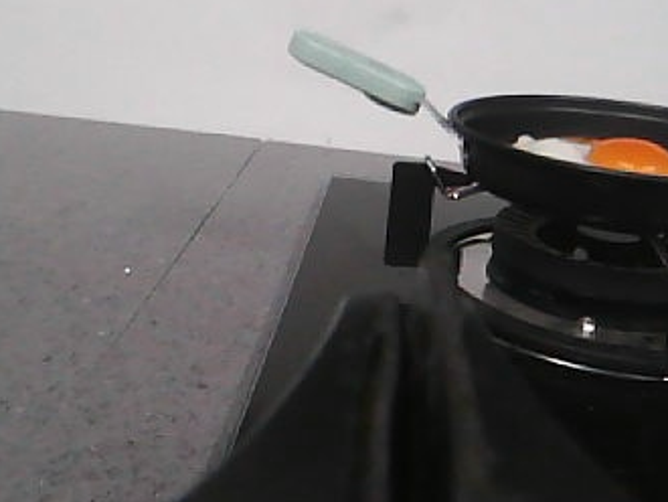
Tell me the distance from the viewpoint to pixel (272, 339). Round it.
It's roughly 41 cm from the lens.
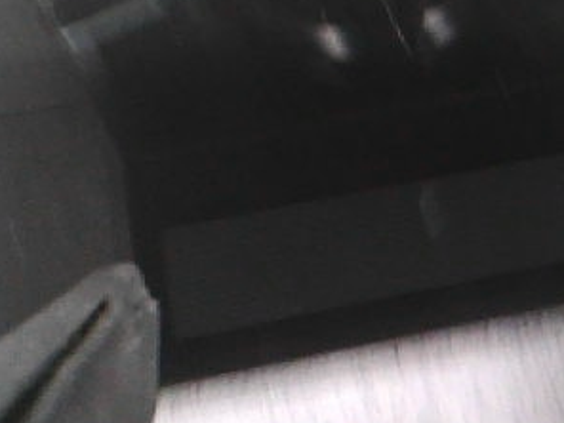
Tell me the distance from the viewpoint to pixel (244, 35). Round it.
It's roughly 34 cm from the lens.
